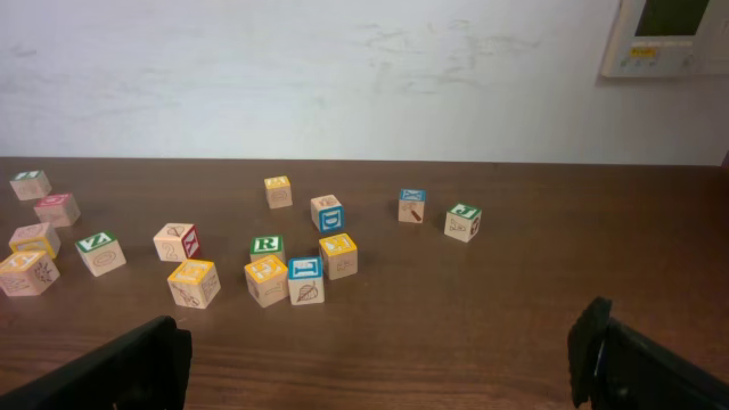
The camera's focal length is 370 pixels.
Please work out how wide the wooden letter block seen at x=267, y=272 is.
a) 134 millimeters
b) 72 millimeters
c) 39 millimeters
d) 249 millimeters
c)
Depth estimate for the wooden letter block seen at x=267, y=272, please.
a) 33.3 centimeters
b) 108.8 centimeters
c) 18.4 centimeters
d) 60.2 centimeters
a)
